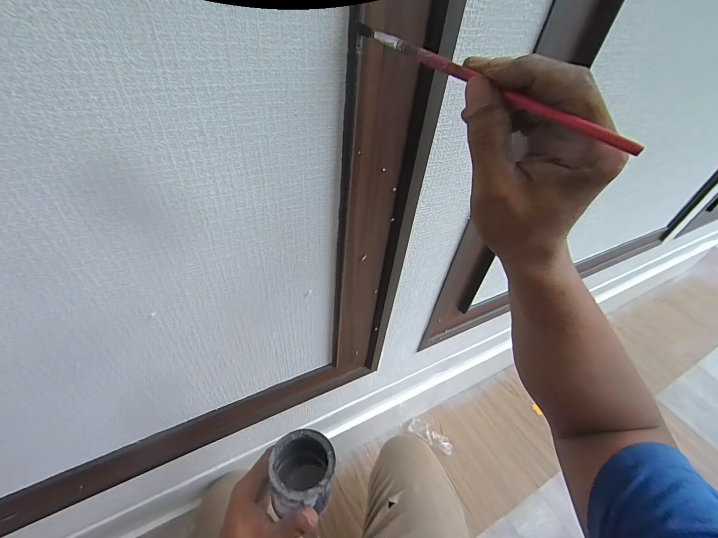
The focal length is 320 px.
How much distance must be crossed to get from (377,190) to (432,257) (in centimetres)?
16.8

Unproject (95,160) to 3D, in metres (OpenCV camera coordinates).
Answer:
(-0.177, -0.072, 0.215)

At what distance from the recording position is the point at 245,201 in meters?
0.283

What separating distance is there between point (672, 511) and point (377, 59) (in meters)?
0.397

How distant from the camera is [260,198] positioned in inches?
11.33

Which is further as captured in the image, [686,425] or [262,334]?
[686,425]

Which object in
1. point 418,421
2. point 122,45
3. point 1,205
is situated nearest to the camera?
point 122,45

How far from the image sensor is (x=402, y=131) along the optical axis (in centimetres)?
32.0

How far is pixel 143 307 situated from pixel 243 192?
148 mm

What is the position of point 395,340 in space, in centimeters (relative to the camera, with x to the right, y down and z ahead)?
(6.7, 13.4, 59.3)

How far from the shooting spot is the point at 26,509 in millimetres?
423

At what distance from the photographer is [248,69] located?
0.222 meters

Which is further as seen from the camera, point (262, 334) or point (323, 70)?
point (262, 334)

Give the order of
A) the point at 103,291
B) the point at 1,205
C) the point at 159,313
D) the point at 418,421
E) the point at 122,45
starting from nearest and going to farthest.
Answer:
1. the point at 122,45
2. the point at 1,205
3. the point at 103,291
4. the point at 159,313
5. the point at 418,421

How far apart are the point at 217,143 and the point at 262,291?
169mm

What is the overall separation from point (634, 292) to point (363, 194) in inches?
58.05

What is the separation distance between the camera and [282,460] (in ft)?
1.150

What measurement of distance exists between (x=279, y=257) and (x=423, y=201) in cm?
18.3

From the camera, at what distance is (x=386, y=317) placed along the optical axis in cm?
52.1

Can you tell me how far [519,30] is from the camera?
296mm

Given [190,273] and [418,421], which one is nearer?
[190,273]

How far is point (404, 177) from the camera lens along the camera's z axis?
35.2 centimetres

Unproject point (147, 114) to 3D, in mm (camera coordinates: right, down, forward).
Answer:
(-139, -102, 212)
